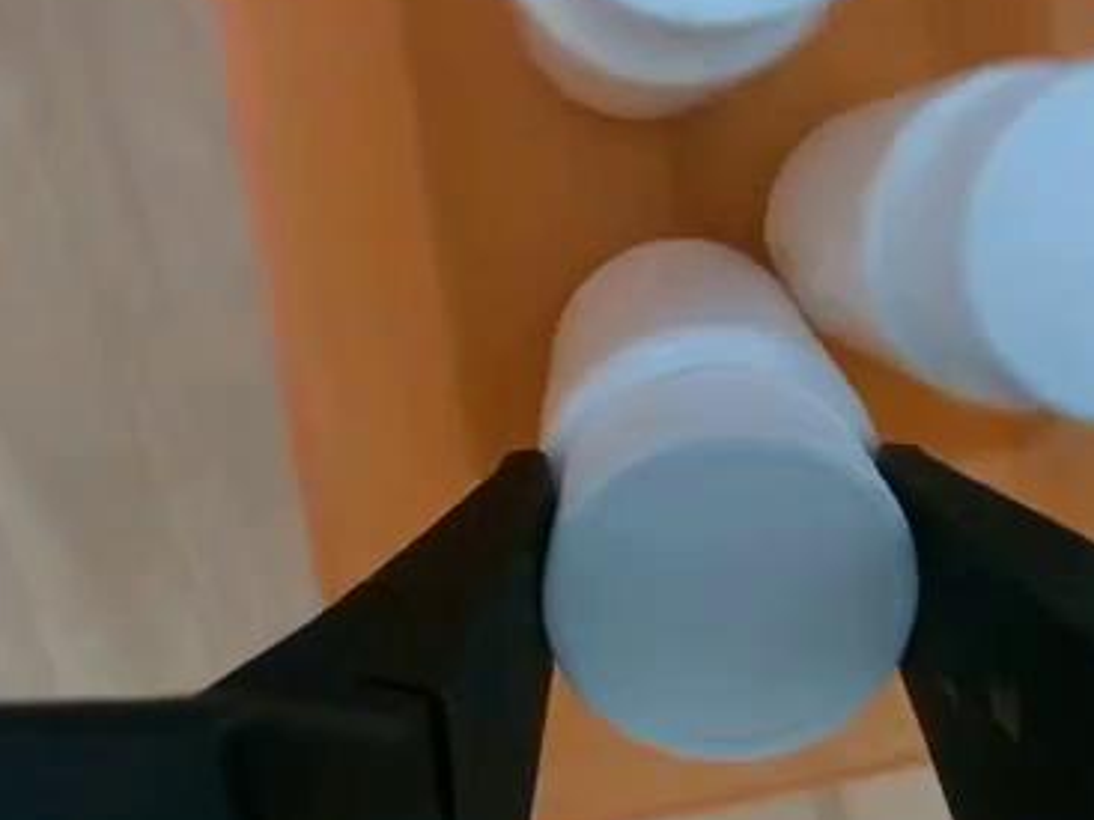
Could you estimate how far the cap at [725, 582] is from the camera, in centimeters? 8.4 cm
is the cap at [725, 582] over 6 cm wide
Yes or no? No
